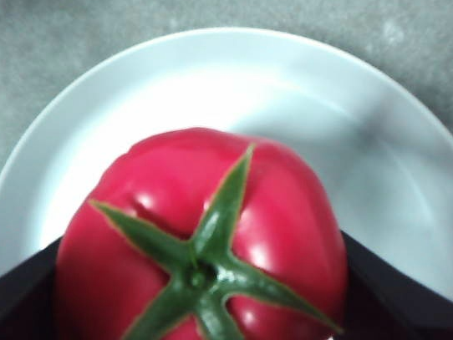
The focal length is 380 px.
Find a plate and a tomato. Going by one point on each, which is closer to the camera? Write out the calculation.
Plate: pixel (385, 159), depth: about 13.5 cm
Tomato: pixel (205, 235), depth: about 7.1 cm
Depths: 7.1 < 13.5
Closer to the camera: tomato
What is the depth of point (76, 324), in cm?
7.5
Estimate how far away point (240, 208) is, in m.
0.073
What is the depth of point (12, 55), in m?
0.183
